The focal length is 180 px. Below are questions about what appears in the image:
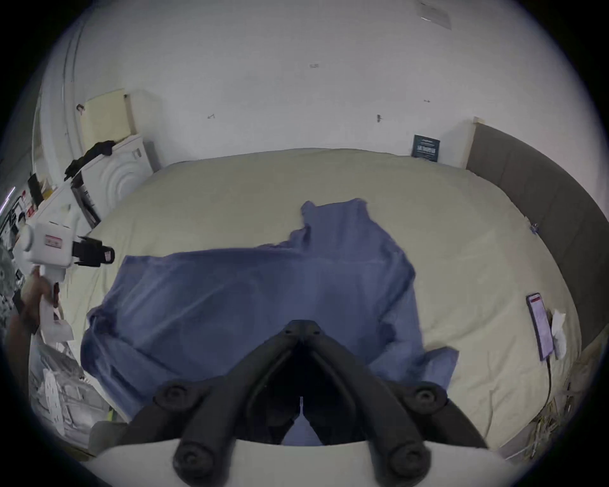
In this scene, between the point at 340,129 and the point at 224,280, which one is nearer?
the point at 224,280

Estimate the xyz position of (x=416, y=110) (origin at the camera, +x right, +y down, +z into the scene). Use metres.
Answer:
(0.604, -0.717, 0.666)

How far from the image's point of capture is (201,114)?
81.9cm

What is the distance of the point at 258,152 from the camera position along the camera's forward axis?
0.89 metres

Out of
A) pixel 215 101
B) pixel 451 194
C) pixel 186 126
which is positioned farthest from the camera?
pixel 186 126

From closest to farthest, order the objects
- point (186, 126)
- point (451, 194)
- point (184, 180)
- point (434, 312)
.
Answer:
1. point (434, 312)
2. point (451, 194)
3. point (184, 180)
4. point (186, 126)

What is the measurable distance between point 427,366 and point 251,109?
120.1 centimetres

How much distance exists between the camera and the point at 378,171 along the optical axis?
23.23 inches

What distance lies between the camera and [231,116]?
83.1 cm

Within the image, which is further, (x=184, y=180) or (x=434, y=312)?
(x=184, y=180)

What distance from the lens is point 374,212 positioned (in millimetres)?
395

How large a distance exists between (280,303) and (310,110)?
0.96 meters

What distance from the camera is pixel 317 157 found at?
731mm

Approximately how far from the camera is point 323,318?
22.4 cm

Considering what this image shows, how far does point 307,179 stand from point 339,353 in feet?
1.74

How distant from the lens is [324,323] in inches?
8.60

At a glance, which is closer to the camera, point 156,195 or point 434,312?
point 434,312

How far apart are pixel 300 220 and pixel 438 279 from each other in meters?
0.30

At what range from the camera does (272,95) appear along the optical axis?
0.74m

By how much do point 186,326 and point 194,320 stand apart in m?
0.02

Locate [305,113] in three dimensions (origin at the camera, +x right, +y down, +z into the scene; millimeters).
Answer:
(6, -691, 799)

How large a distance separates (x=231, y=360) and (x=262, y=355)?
165 mm

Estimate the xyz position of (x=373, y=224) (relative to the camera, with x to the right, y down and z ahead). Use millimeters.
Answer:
(135, -38, 338)
